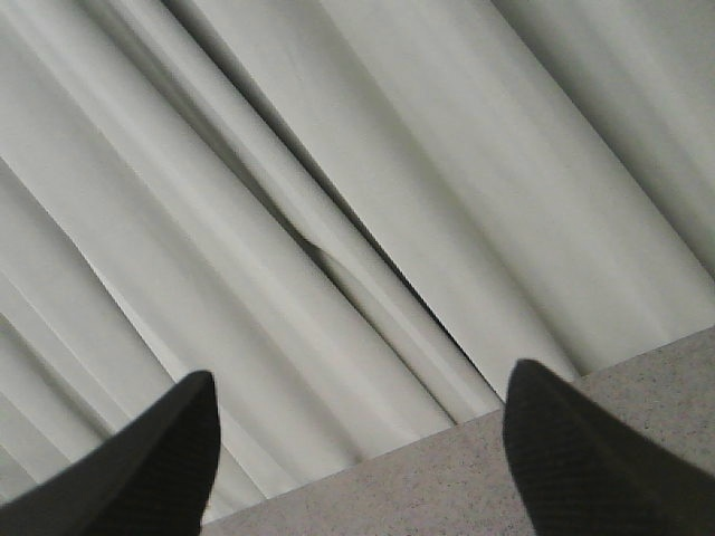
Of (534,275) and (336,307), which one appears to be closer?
(534,275)

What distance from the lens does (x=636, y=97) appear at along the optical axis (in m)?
0.516

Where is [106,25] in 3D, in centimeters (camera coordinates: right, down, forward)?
(-31.9, -28.9, 68.9)

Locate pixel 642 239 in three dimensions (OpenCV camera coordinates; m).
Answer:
(0.281, -0.017, 0.550)

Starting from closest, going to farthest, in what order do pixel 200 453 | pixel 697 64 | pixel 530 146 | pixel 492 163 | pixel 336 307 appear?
1. pixel 200 453
2. pixel 697 64
3. pixel 530 146
4. pixel 492 163
5. pixel 336 307

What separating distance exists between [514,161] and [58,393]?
0.918 metres

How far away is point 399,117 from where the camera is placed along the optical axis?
616 millimetres

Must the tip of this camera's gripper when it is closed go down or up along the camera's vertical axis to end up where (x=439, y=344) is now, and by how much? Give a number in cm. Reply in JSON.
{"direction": "down", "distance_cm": 7.9}

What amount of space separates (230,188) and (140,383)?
39.0cm

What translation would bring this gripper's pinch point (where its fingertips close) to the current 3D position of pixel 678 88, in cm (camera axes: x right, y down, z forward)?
(28.0, -18.0, 37.2)

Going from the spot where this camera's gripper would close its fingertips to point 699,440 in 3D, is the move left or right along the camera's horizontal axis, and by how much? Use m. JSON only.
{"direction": "right", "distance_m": 0.276}

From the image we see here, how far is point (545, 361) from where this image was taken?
643 millimetres

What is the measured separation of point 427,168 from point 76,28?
1.518 feet

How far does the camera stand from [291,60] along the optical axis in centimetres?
60.3

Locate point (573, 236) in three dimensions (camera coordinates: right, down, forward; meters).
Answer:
(0.226, -0.022, 0.587)

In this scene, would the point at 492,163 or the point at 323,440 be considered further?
the point at 323,440

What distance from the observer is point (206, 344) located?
0.804 m

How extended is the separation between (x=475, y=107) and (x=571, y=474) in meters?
0.526

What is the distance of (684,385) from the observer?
20.21 inches

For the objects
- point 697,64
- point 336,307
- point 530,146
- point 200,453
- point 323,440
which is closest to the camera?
point 200,453

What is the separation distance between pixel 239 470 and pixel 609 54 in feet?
2.638

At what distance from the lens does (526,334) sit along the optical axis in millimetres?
639

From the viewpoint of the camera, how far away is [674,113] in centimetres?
50.2

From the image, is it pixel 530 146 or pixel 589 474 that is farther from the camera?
pixel 530 146

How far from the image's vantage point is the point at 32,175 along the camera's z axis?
76.9cm

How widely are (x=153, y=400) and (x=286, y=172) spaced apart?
47.3 centimetres

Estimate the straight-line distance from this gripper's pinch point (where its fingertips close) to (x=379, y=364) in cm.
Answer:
62.0
